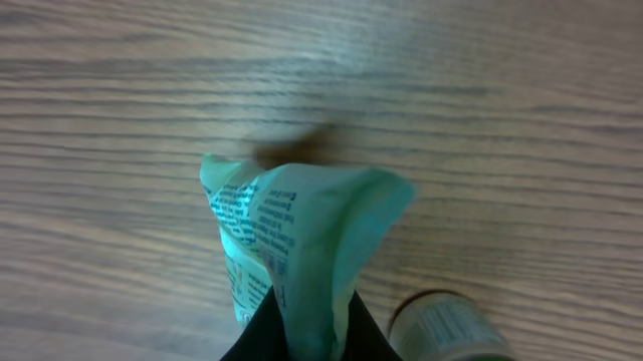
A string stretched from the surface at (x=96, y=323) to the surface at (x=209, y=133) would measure 15.6 cm.
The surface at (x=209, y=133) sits 19.4 cm from the camera.
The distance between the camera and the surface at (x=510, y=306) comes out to 21.7 cm.
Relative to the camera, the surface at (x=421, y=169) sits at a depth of 19.8 cm.
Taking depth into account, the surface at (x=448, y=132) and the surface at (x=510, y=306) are 12.7 cm apart.
